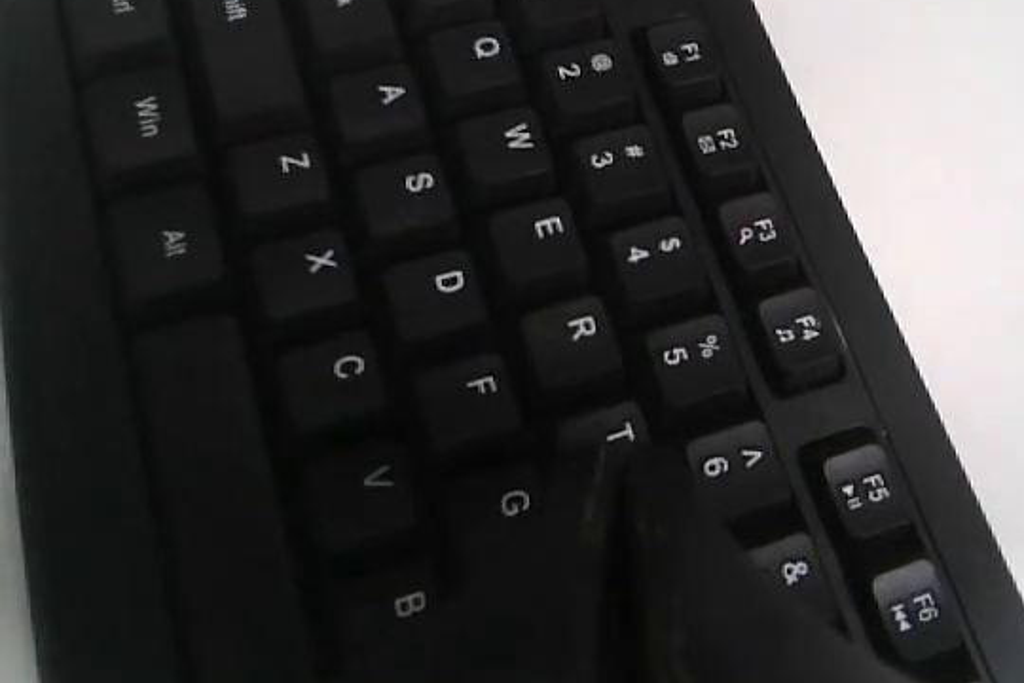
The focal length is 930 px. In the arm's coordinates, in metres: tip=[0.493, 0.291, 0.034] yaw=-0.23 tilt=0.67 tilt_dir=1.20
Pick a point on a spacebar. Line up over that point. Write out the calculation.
Spacebar: at (237, 600)
Where the gripper would land: (595, 566)
Error right in the image ≈ -0.052 m
Error up in the image ≈ -0.005 m
Image right, in the arm's axes = (cos(yaw), sin(yaw)) = (cos(-0.23), sin(-0.23)) = (0.974, -0.228)
Image up, in the arm's axes = (-sin(yaw), cos(yaw)) = (0.228, 0.974)
Move = error right × image right + error up × image up = -0.052 × (0.974, -0.228) + (-0.005) × (0.228, 0.974) = (-0.052, 0.007) m
New position = tip + move = (0.493, 0.291) + (-0.052, 0.007) = (0.441, 0.298) m
Length of the move = √((-0.052)² + 0.007²) = 0.052 m
Lined up before the move (within 0.02 m)? 0.052 ≥ 0.02, so no
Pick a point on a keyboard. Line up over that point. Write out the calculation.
Keyboard: at (410, 198)
Where the gripper would land: (595, 566)
Error right in the image ≈ -0.034 m
Error up in the image ≈ 0.060 m
Image right, in the arm's axes = (cos(yaw), sin(yaw)) = (cos(-0.23), sin(-0.23)) = (0.974, -0.228)
Image up, in the arm's axes = (-sin(yaw), cos(yaw)) = (0.228, 0.974)
Move = error right × image right + error up × image up = -0.034 × (0.974, -0.228) + 0.060 × (0.228, 0.974) = (-0.019, 0.066) m
New position = tip + move = (0.493, 0.291) + (-0.019, 0.066) = (0.474, 0.357) m
Length of the move = √((-0.019)² + 0.066²) = 0.069 m
Lined up before the move (within 0.02 m)? 0.069 ≥ 0.02, so no
